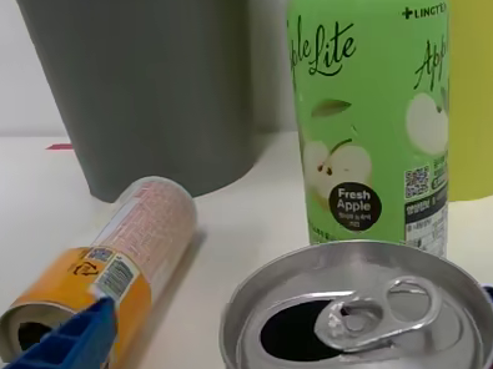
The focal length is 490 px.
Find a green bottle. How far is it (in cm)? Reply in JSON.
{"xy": [368, 51], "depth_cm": 16.7}
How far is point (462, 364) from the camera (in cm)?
8.1
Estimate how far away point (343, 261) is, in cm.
11.4
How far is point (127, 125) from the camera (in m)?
0.370
